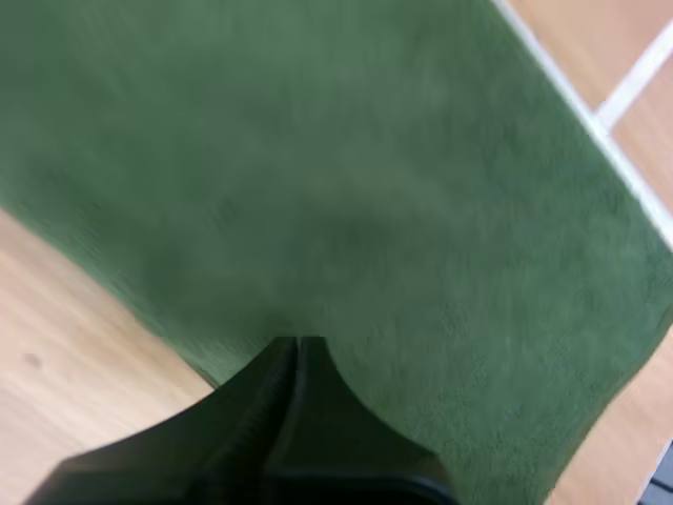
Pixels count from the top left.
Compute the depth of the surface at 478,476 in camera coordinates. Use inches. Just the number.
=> 6.7
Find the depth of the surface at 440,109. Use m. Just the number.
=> 0.170
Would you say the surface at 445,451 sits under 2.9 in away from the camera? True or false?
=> False
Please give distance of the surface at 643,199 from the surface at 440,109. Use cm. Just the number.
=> 13.1
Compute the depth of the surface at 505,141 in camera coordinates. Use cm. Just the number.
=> 17.9
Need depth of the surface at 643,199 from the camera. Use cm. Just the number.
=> 21.5
